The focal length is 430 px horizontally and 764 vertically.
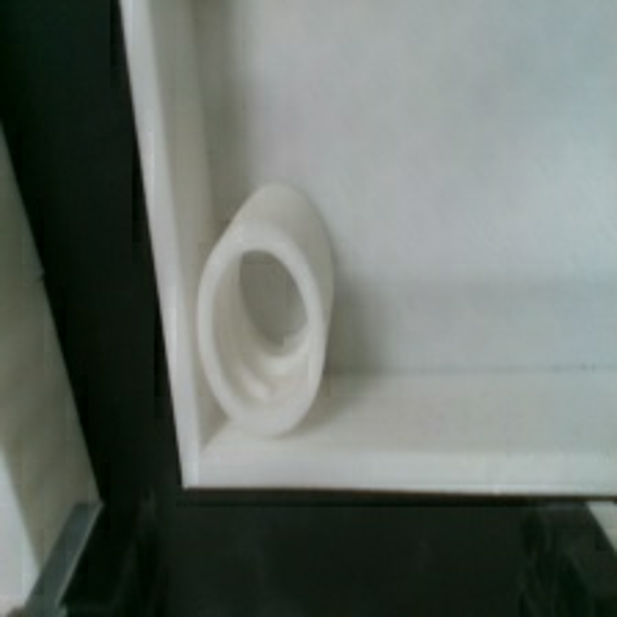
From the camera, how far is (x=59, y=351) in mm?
150

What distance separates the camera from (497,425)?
0.111 metres

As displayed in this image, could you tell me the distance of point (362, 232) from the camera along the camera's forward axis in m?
0.127

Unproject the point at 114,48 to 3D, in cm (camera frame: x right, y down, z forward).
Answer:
(-5.8, -4.2, 12.8)

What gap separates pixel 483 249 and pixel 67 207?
5.06 inches

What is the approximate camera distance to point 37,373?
5.56 inches

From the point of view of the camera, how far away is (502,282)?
4.88 inches

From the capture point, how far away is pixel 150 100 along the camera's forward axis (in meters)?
0.102

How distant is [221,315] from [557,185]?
91mm

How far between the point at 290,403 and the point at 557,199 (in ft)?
0.255

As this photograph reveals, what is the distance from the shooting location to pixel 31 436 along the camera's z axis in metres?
0.137

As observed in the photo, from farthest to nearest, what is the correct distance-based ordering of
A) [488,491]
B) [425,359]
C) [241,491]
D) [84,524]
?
[241,491] > [425,359] > [488,491] > [84,524]

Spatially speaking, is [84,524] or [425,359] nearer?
[84,524]

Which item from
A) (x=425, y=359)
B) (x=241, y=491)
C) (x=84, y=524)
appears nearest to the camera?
(x=84, y=524)

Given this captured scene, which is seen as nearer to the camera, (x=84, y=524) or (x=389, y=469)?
(x=84, y=524)

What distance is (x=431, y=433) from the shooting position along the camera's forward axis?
111 millimetres

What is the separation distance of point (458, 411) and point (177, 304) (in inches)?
2.94

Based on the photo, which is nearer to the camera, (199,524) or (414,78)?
(414,78)

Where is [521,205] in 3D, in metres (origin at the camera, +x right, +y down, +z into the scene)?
(0.057, -0.015, 0.119)

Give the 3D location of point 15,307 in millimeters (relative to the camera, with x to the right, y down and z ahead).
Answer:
(-93, 1, 136)

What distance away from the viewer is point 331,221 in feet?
0.418

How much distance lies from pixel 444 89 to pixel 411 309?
1.42 inches

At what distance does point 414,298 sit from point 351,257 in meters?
0.020
